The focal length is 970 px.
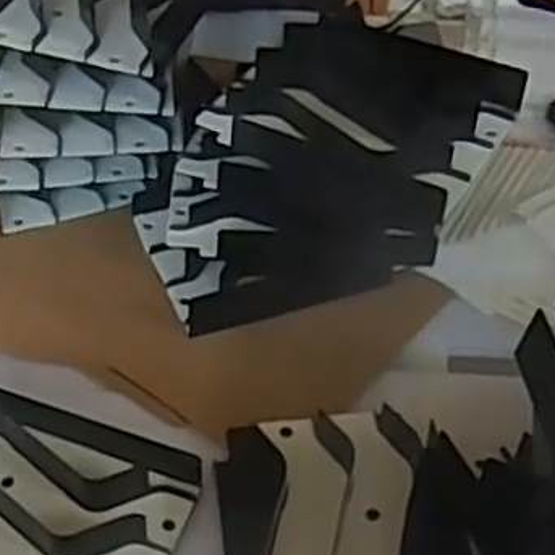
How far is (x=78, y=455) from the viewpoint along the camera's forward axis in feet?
2.588

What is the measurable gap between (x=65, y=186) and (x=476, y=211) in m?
0.425

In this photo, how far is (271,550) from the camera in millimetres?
755

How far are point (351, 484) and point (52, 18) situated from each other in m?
0.511

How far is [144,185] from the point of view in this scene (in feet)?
3.365

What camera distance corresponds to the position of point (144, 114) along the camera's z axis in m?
0.949

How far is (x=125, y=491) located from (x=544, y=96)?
2.242 ft

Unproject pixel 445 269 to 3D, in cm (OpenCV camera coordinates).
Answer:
(16.5, -0.7, 98.4)

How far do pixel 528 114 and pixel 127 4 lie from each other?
19.34 inches

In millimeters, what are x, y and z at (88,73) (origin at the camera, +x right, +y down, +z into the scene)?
(-182, -196, 931)

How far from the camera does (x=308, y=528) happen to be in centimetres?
76.7

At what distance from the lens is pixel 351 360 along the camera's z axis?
0.942 metres

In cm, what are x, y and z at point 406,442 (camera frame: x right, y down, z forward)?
(10.6, 13.7, 81.6)

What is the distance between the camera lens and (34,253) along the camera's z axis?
100.1 centimetres

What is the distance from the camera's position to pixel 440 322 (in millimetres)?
965

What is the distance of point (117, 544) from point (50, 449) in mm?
102

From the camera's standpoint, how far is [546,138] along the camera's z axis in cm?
112.4
